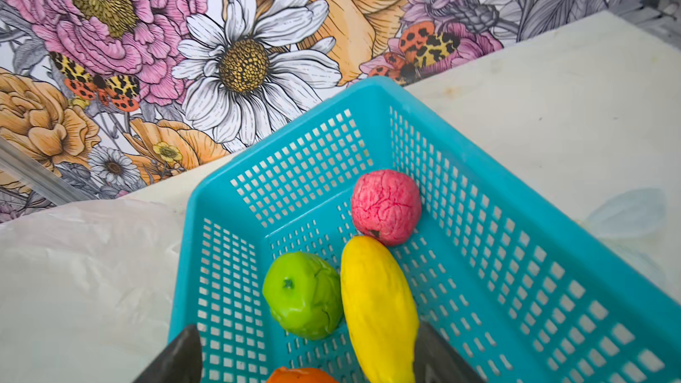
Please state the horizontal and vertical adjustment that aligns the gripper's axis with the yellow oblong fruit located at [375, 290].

Right 50 mm, down 82 mm

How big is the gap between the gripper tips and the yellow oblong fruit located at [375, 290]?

134 mm

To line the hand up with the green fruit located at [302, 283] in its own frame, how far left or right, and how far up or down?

Left 6 mm, down 92 mm

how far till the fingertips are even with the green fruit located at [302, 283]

110 mm

